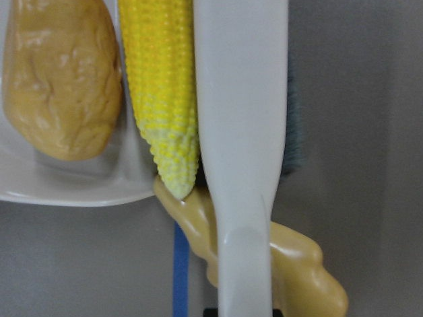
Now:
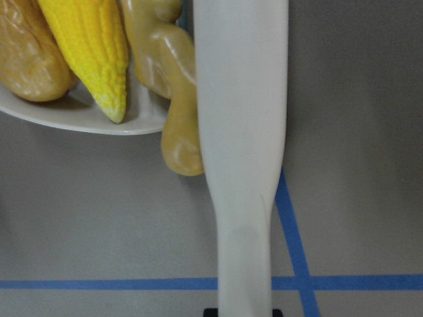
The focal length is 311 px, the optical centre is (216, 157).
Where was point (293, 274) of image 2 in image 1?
out of view
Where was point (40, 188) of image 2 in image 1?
out of view
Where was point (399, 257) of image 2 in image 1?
out of view
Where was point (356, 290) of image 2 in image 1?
out of view
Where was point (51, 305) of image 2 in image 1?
out of view
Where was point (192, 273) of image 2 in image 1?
out of view
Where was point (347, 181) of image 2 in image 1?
hidden
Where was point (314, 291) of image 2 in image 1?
out of view
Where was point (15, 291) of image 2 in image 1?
out of view
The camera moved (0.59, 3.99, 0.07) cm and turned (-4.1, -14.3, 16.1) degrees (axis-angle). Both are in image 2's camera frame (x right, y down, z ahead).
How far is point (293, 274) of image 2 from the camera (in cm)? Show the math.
In image 1: out of view, so can't triangulate
Depth by eye ≈ 20.7 cm
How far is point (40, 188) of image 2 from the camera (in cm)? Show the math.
In image 1: out of view, so can't triangulate
Depth by eye ≈ 29.4 cm
